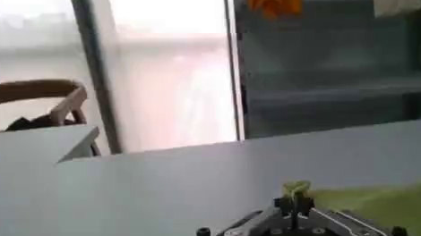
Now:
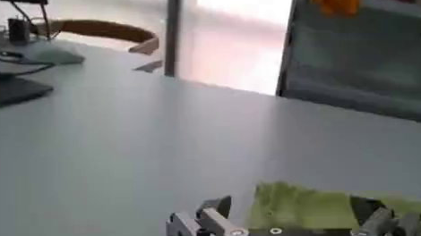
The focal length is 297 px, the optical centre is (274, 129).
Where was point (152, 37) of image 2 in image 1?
[77, 86]
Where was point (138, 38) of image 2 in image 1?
[60, 93]
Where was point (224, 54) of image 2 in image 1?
[165, 83]
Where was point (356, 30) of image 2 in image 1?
[300, 25]
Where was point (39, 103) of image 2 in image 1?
out of view
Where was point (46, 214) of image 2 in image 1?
out of view
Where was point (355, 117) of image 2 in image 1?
[354, 140]
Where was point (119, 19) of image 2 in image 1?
[29, 74]
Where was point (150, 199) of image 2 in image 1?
out of view
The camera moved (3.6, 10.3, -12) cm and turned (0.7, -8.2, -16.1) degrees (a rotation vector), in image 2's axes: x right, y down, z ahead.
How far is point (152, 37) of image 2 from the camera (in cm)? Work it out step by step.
Match in image 1: (77, 86)
Lens distortion: small
With the camera's turn undone = (77, 86) rotated by (-0.7, 8.2, 16.1) degrees = (150, 50)
Disparity in y = 50 - 37 = 13 px
Pixels from centre = 50 - 129 = -79 px
Depth = (focal length · move down - pixels from centre · move ahead) / disparity = (297 · 10.3 - (-79) · (-12)) / 13 = (3059.1 - 948) / 13 = 2111.1 / 13 = 162.4 cm
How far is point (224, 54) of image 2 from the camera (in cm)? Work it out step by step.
Match in image 1: (165, 83)
Lens distortion: small
With the camera's turn undone = (165, 83) rotated by (-0.7, 8.2, 16.1) degrees = (226, 67)
Disparity in y = 67 - 54 = 13 px
Pixels from centre = 67 - 129 = -62 px
Depth = (focal length · move down - pixels from centre · move ahead) / disparity = (297 · 10.3 - (-62) · (-12)) / 13 = (3059.1 - 744) / 13 = 2315.1 / 13 = 178.1 cm
